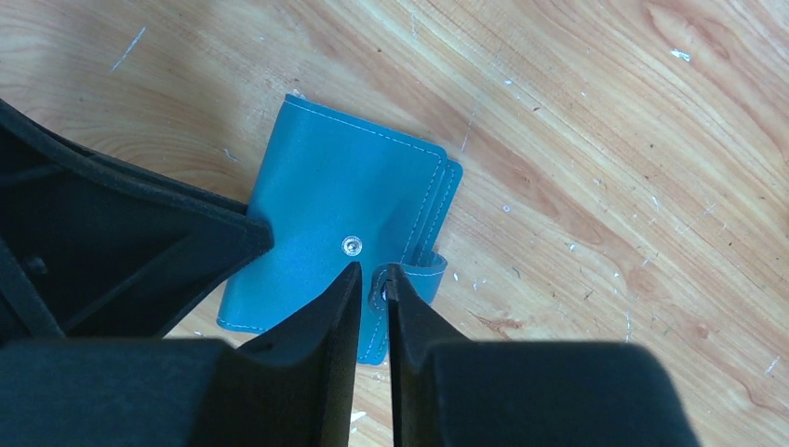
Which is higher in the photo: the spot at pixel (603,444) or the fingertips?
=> the fingertips
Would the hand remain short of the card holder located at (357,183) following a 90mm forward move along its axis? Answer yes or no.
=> no
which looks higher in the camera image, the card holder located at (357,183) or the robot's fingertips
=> the card holder located at (357,183)
